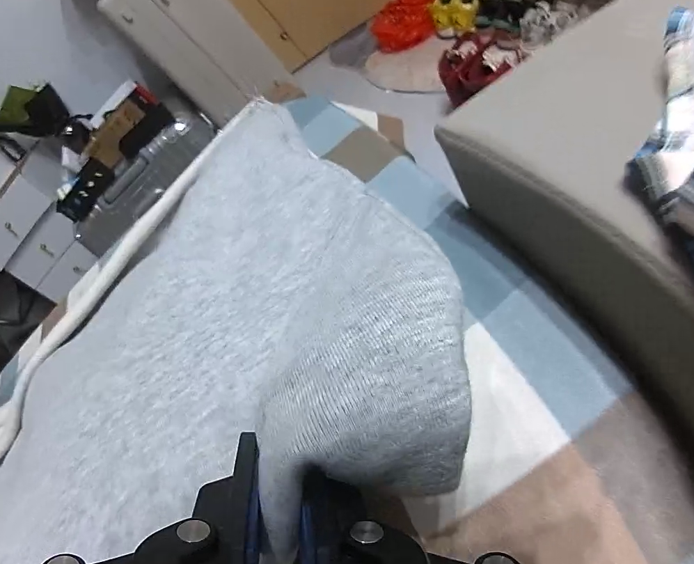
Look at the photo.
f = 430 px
- the point at [551, 28] vs the point at [462, 10] farther: the point at [462, 10]
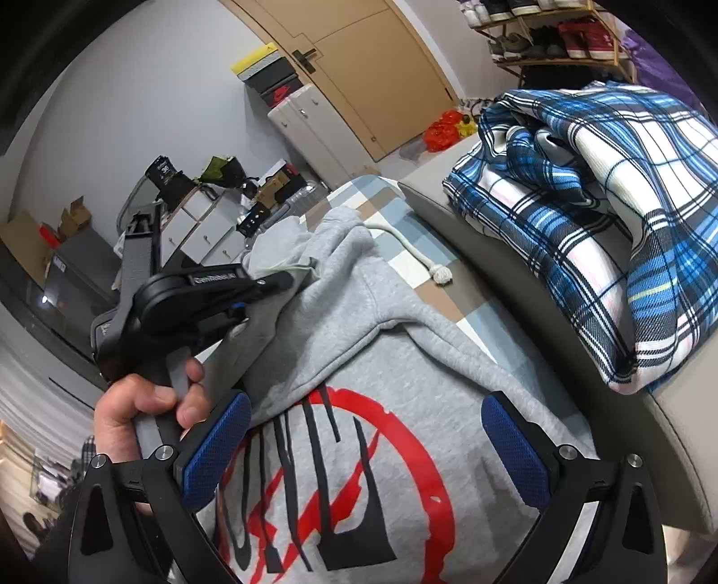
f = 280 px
- the point at [537, 305] vs the point at [313, 136] farther: the point at [313, 136]
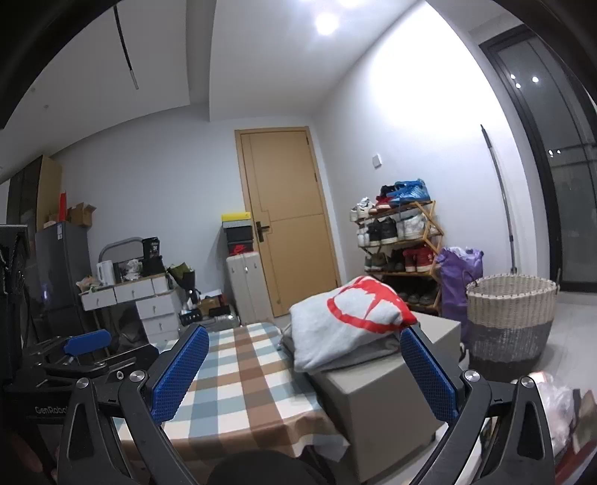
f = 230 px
- the point at [394, 310] vs the point at [263, 176] farther: the point at [263, 176]
